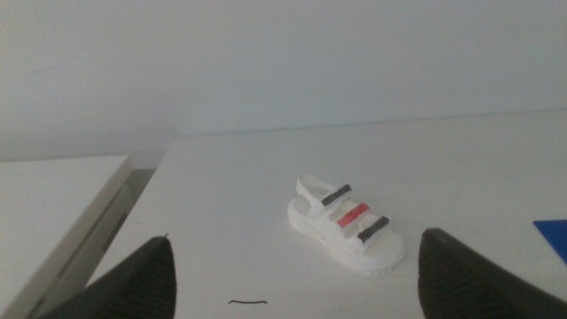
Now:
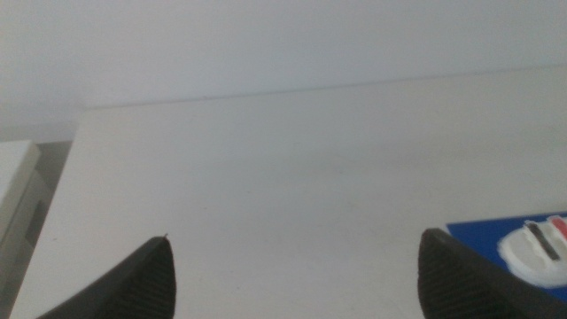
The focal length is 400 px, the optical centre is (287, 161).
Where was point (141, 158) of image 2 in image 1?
[222, 168]
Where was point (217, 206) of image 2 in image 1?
[290, 203]
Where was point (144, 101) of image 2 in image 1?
[228, 130]
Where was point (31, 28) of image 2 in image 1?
[144, 60]
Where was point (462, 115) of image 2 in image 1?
[544, 139]
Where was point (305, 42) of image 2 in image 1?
[377, 74]
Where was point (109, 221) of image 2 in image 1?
[190, 210]
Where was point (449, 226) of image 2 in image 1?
[537, 223]
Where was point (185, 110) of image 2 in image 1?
[263, 136]
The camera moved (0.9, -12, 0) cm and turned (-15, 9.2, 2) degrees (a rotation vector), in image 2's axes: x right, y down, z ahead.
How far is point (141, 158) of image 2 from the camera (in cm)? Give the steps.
In image 1: (222, 168)
Lens distortion: small
With the camera's turn undone = (222, 168) rotated by (15, -9.2, -2) degrees = (149, 63)
Shift in y = 63 - 158 = -95 px
Pixels from centre = 63 - 161 = -98 px
Depth = (focal length * move down - pixels from centre * move ahead) / shift = (400 * (-12) - (-98) * 0) / (-95) = (-4800 - 0) / (-95) = -4800 / (-95) = 50.5 cm
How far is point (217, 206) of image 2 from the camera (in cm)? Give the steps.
In image 1: (290, 203)
Lens distortion: small
With the camera's turn undone = (290, 203) rotated by (15, -9.2, -2) degrees = (224, 98)
Shift in y = 98 - 206 = -108 px
Pixels from centre = 98 - 161 = -63 px
Depth = (focal length * move down - pixels from centre * move ahead) / shift = (400 * (-12) - (-63) * 0) / (-108) = (-4800 - 0) / (-108) = -4800 / (-108) = 44.4 cm
